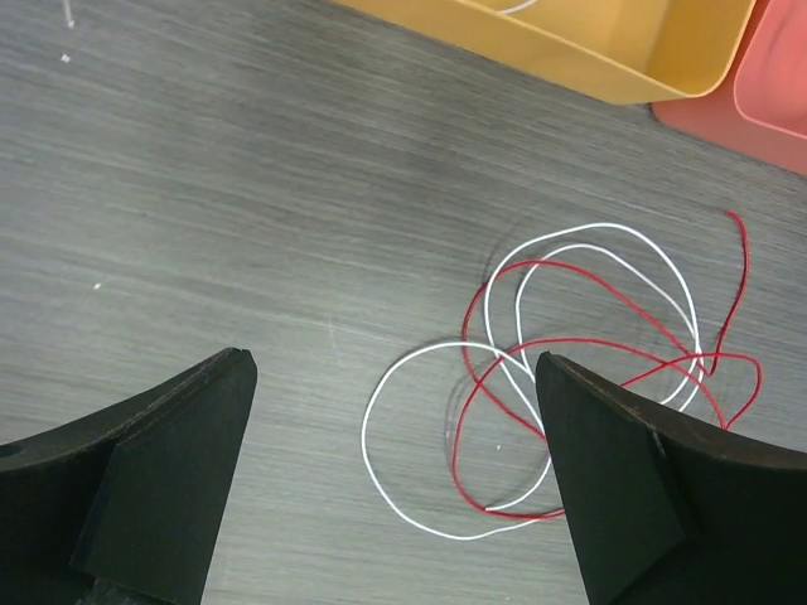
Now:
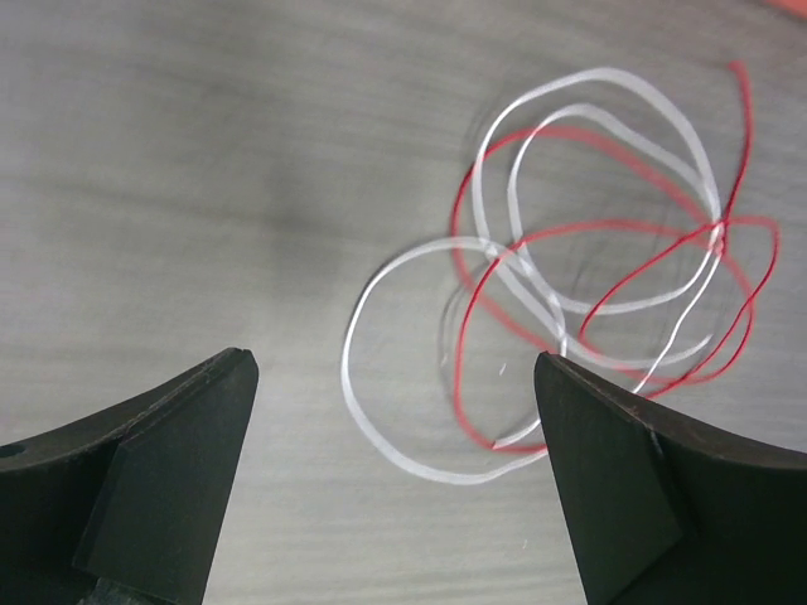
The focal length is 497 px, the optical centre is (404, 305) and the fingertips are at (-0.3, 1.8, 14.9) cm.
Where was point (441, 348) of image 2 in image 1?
[446, 424]
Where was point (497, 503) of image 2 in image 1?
[485, 558]
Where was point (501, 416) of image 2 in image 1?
[494, 485]
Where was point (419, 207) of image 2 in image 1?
[438, 312]
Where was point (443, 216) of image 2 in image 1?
[457, 320]
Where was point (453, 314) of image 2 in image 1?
[458, 398]
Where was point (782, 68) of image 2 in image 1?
[783, 214]
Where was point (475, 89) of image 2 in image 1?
[493, 222]
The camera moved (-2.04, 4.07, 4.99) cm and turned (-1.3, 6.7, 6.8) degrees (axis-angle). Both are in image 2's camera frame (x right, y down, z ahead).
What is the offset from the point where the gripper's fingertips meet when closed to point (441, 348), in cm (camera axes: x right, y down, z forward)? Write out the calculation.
In image 1: (446, 424)
Lens distortion: small
Without the rotation = (446, 424) rotated by (1.3, -6.7, -6.8) degrees = (401, 409)
Parallax in y = 409 - 348 = 61 px
Pixels from centre = 409 - 305 = 104 px
Depth = (focal length × move down - pixels from centre × move ahead) / parallax = (497 × 4.07 - 104 × 4.99) / 61 = (2022.79 - 518.96) / 61 = 1503.83 / 61 = 24.7 cm
Right of the camera = (x - centre x) × depth / focal length = (441 - 404) × 24.7 / 497 = 1.8 cm
Down from the camera = (y - centre y) × depth / focal length = (348 - 305) × 24.7 / 497 = 2.1 cm
From the fingertips = (right, down, depth) - fingertips = (1.8, 2.1, 24.7) - (-0.3, 1.8, 14.9) = (2.1, 0.3, 9.8) cm
Between the fingers? no
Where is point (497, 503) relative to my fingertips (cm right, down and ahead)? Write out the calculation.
In image 1: (485, 558)
Lens distortion: small
Without the rotation = (485, 558) rotated by (1.3, -6.7, -6.8) degrees = (454, 533)
Parallax in x = 454 - 497 = -43 px
Pixels from centre = 454 - 404 = 50 px
Depth = (focal length × move right - pixels from centre × move ahead) / parallax = (497 × (-2.04) - 50 × 4.99) / (-43) = (-1013.88 - 249.5) / (-43) = -1263.38 / (-43) = 29.4 cm
Right of the camera = (x - centre x) × depth / focal length = (497 - 404) × 29.4 / 497 = 5.5 cm
Down from the camera = (y - centre y) × depth / focal length = (503 - 305) × 29.4 / 497 = 11.7 cm
From the fingertips = (right, down, depth) - fingertips = (5.5, 11.7, 29.4) - (-0.3, 1.8, 14.9) = (5.8, 9.9, 14.5) cm
Between the fingers? no
